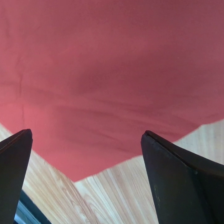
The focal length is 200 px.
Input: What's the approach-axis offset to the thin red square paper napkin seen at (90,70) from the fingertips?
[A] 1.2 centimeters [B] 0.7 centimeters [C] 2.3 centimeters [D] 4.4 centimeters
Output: [D]
